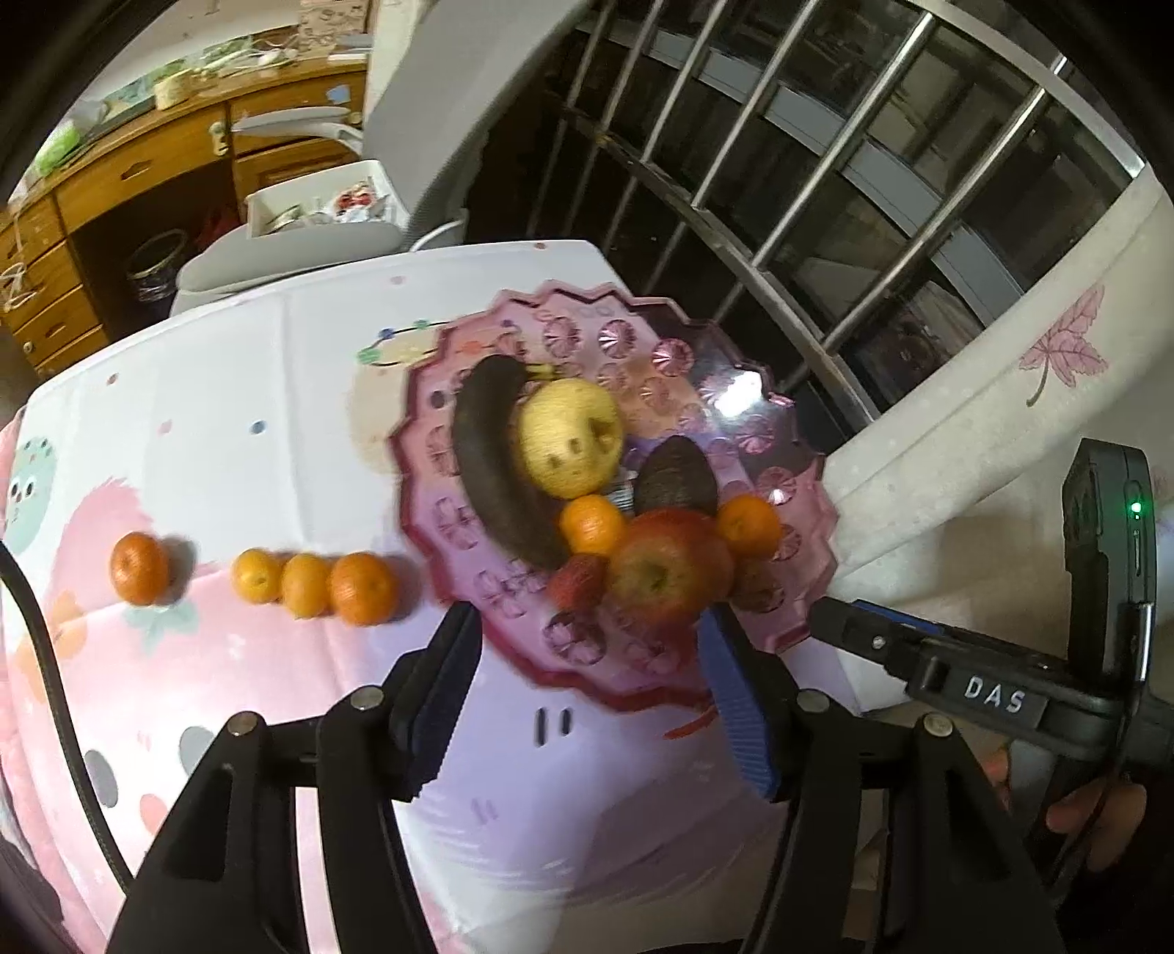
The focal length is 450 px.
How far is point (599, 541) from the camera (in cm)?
24.8
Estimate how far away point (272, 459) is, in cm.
24.7
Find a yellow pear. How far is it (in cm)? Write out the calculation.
Position in the image: (573, 437)
Edges: (570, 378), (573, 500)
Size in pixels = sqrt((573 - 570)**2 + (500 - 378)**2) = 122 px
Actual size ~ 7.0 cm
Distance from the camera = focal length * actual size / size in pixels = 450 * 7.0 / 122 = 25.8 cm
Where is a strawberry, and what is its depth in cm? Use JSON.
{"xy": [577, 584], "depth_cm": 22.5}
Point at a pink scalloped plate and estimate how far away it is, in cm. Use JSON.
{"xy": [742, 412], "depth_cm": 31.9}
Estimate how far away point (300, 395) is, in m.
0.271
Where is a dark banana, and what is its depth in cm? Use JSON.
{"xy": [492, 463], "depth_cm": 22.6}
